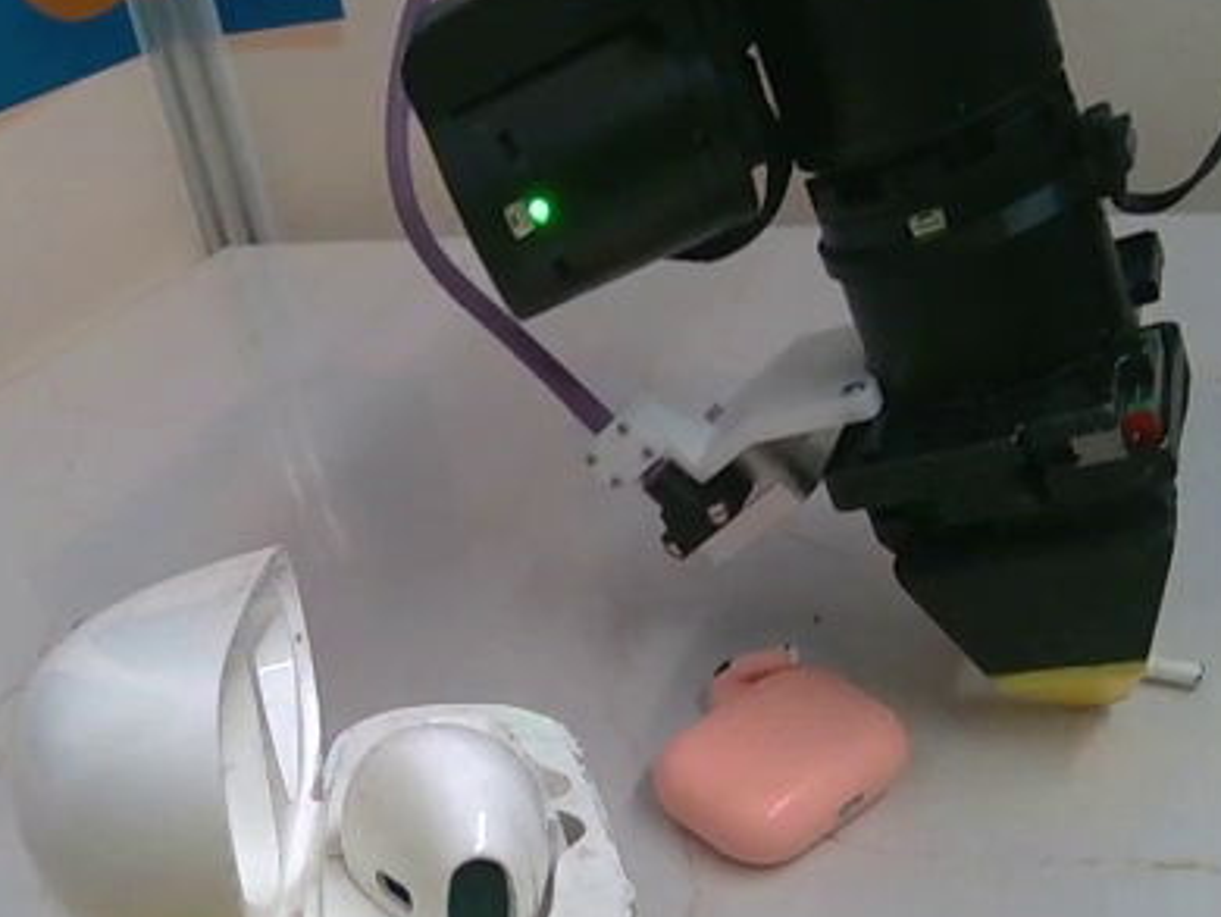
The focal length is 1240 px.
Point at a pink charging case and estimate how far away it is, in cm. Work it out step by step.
Pixel: (793, 749)
Endpoints: (708, 712), (853, 815)
Span in the image = √((853 - 708)² + (815 - 712)²) = 178 px
Real span ≈ 4.3 cm
Depth = focal length · real span / span in the image = 1240 · 4.3 / 178 = 30.0 cm
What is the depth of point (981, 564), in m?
0.278
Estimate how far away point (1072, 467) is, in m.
0.255
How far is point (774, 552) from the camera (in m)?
0.407
